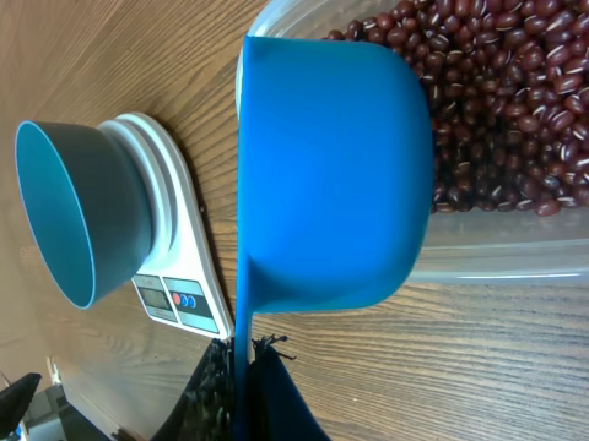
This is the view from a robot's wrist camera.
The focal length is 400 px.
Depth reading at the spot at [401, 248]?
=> 9.7 cm.
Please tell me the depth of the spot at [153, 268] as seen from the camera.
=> 39.2 cm.
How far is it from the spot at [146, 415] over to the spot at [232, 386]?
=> 62.5 cm.
